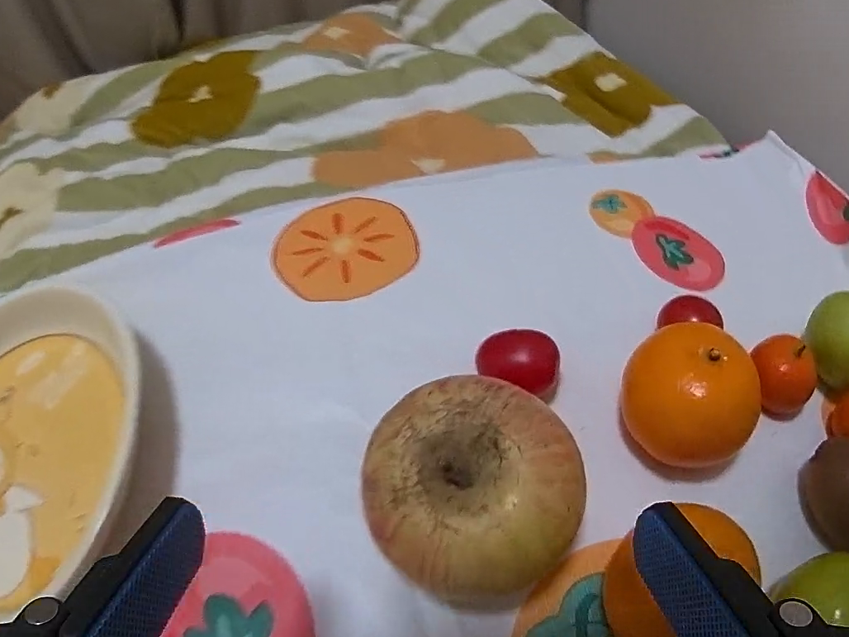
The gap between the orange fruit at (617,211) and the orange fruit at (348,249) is 11 centimetres.
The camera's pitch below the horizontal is 51°.
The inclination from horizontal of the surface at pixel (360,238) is 1°.
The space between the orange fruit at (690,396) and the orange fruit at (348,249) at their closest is 13 centimetres.
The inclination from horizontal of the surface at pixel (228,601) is 0°.
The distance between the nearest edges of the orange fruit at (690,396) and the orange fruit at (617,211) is 11 centimetres.
